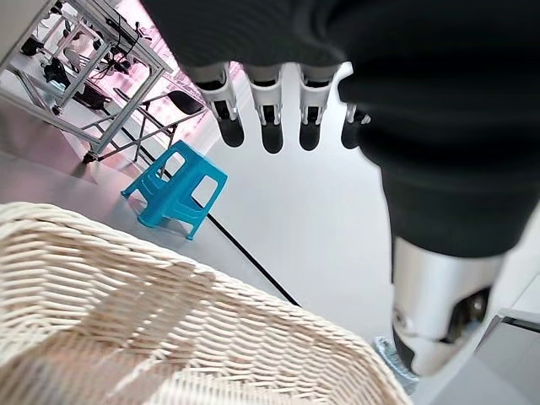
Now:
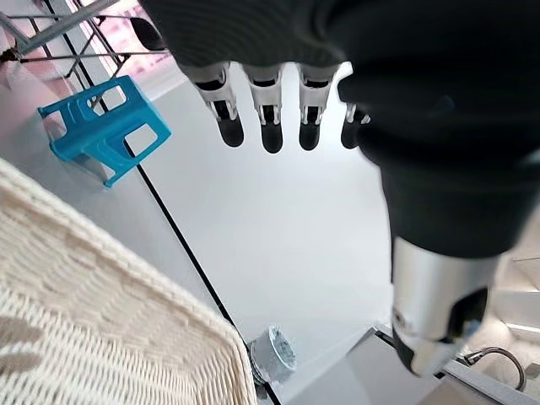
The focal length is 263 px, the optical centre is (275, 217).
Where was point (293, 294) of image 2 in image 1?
[392, 299]
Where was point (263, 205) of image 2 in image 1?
[330, 215]
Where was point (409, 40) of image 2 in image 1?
on the gripper
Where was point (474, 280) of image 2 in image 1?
on the gripper
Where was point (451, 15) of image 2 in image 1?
on the gripper
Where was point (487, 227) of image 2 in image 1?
on the gripper
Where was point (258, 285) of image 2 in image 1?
[351, 298]
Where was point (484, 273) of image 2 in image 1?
on the gripper
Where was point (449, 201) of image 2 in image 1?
on the gripper
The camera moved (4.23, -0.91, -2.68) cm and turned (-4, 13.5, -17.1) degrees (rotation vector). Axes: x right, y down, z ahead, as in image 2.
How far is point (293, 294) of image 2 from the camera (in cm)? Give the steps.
Same point in image 1: (392, 299)
Lens distortion: small
Corrected for the turn = (392, 299) rotated by (4, -13.5, 17.1) degrees = (299, 294)
Disparity in x = 299 - 293 = 6 px, too small to triangulate
Depth by eye ≈ 192.5 cm
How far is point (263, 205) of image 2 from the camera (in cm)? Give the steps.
Same point in image 1: (330, 215)
Lens distortion: small
Corrected for the turn = (330, 215) rotated by (4, -13.5, 17.1) degrees = (269, 204)
Disparity in x = 269 - 263 = 6 px, too small to triangulate
Depth by eye ≈ 198.2 cm
